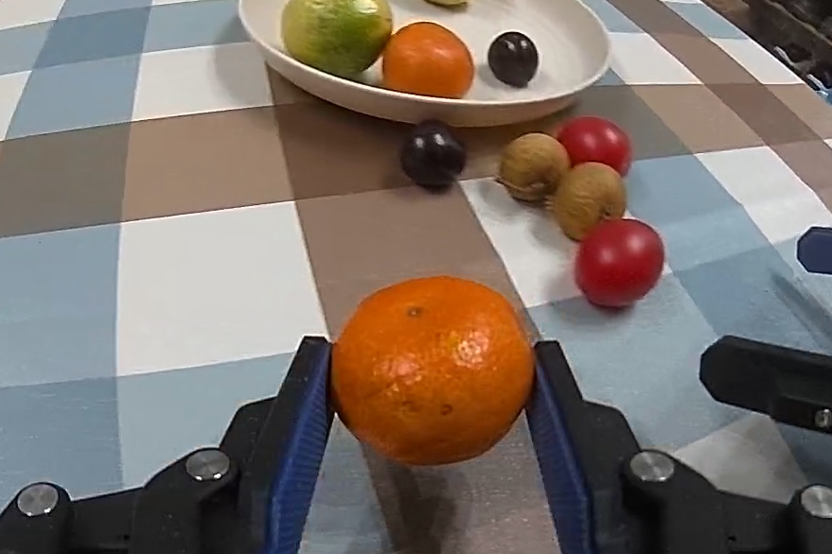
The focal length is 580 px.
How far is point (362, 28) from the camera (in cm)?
24.1
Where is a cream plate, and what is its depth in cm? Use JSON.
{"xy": [569, 40], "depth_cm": 32.7}
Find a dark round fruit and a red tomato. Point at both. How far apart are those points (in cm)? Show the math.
Dark round fruit: at (433, 160), depth ~ 21.7 cm
Red tomato: at (622, 257), depth ~ 17.9 cm
Offset across the image ~ 6.9 cm
Depth offset = 21.7 - 17.9 = 3.8 cm
Straight-line distance = sqrt(offset across the image**2 + depth offset**2) = sqrt(6.9**2 + 3.8**2) = 7.9 cm
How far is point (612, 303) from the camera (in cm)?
18.5
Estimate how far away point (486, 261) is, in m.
0.204
